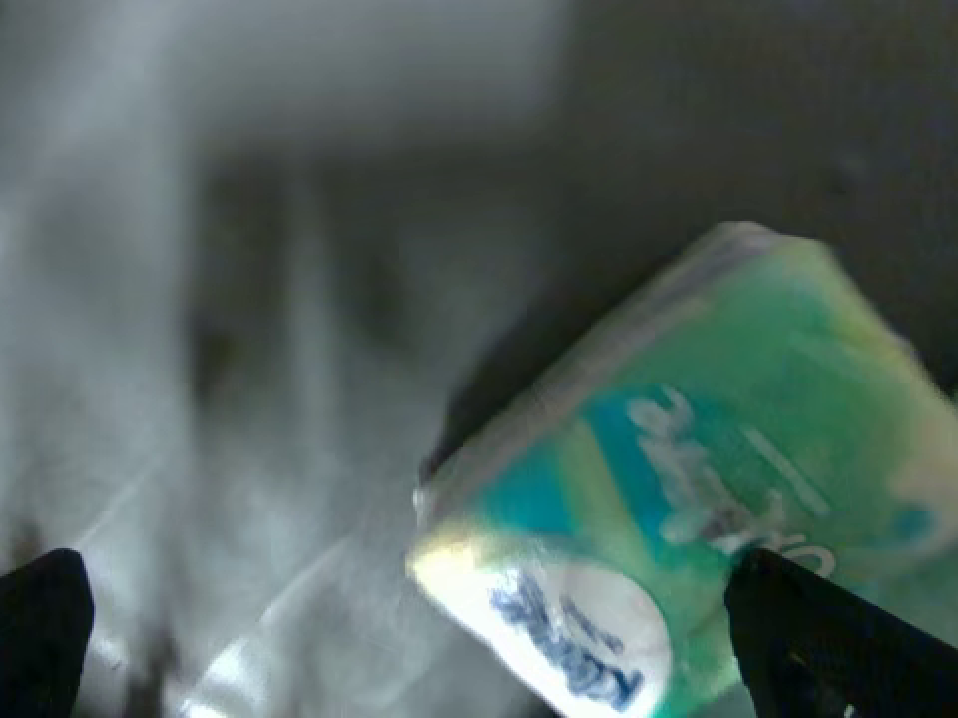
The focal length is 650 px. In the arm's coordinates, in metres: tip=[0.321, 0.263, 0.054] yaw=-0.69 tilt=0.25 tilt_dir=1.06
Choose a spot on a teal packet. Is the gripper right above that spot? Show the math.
Teal packet: pixel (739, 425)
Spot straight below the gripper: (401, 552)
Gap right in the image ≈ 0.046 m
Gap up in the image ≈ 0.025 m
Image right, in the arm's axes = (cos(yaw), sin(yaw)) = (cos(-0.69), sin(-0.69)) = (0.771, -0.637)
Image up, in the arm's axes = (-sin(yaw), cos(yaw)) = (0.637, 0.771)
Move = gap right · image right + gap up · image up = 0.046 · (0.771, -0.637) + 0.025 · (0.637, 0.771) = (0.051, -0.010) m
Goal = tip + move = (0.321, 0.263) + (0.051, -0.010) = (0.372, 0.253) m
Length of the move = √(0.051² + (-0.010)²) = 0.052 m
Lined up (within 0.02 m)? 0.052 ≥ 0.02, so no
